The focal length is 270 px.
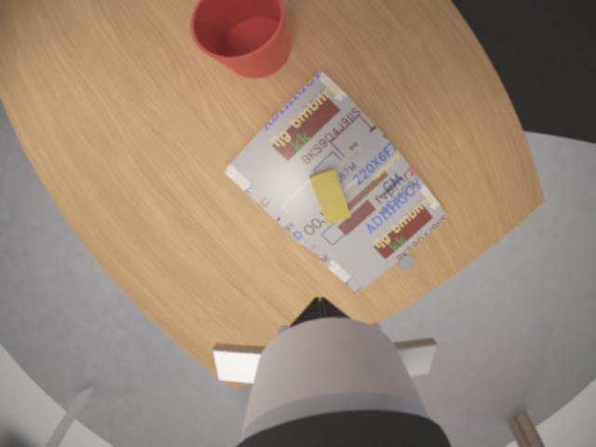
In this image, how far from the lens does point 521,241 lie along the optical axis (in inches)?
41.20

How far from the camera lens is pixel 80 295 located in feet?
4.201

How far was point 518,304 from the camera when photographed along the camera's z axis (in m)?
1.180

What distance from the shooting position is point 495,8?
33.7 centimetres

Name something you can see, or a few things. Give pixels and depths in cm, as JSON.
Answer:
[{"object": "coin", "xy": [406, 262], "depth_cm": 37.4}, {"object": "mug", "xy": [243, 34], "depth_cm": 27.5}, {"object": "block", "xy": [330, 196], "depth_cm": 31.4}, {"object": "book", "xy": [363, 175], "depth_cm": 32.1}]

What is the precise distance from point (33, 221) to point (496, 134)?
2.072 m

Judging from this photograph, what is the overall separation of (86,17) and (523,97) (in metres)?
0.907

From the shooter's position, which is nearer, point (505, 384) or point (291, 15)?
point (291, 15)

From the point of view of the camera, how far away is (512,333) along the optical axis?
1.264m

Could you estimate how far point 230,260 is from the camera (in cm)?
38.6

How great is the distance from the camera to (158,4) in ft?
0.843

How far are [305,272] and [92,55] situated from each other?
473mm

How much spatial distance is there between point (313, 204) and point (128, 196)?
27.4 cm

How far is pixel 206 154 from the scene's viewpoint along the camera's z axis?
333mm

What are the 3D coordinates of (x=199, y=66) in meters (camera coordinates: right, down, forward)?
(-0.124, -0.199, 0.293)

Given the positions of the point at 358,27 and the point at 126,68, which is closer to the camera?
the point at 358,27

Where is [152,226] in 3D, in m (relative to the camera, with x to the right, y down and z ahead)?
(-0.219, 0.005, 0.373)

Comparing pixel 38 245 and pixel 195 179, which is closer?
pixel 195 179
